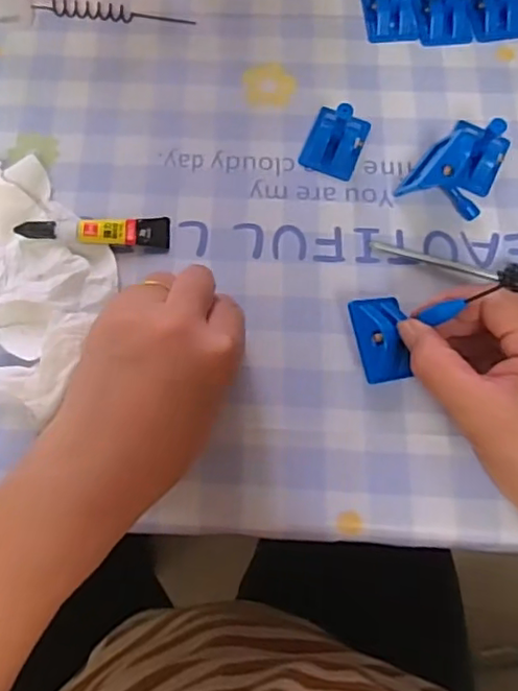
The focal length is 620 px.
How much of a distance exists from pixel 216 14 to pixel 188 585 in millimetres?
847

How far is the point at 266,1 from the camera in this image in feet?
1.32

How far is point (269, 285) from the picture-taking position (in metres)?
0.36

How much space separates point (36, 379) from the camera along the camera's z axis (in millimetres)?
325

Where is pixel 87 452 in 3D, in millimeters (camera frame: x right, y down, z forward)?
(-72, 42, 262)

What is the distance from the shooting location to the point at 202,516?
33.3 centimetres

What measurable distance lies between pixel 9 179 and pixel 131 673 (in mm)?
327

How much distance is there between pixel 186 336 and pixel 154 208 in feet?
0.43

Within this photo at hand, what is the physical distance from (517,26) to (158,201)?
0.27 meters

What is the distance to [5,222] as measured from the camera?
345 millimetres

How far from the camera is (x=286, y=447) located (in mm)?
344

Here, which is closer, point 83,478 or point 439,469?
point 83,478

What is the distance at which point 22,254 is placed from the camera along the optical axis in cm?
34.9

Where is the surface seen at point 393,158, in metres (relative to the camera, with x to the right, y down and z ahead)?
(0.084, -0.119, 0.382)

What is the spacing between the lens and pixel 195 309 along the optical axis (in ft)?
0.93

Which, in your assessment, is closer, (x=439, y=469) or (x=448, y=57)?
(x=439, y=469)

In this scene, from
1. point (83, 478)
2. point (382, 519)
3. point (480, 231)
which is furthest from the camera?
point (480, 231)

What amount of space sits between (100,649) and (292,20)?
482 mm

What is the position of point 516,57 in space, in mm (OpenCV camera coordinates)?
(171, -193, 399)

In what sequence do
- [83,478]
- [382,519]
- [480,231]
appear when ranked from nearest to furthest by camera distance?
1. [83,478]
2. [382,519]
3. [480,231]

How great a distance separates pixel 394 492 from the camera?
34.1 centimetres

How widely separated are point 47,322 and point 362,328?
171 mm
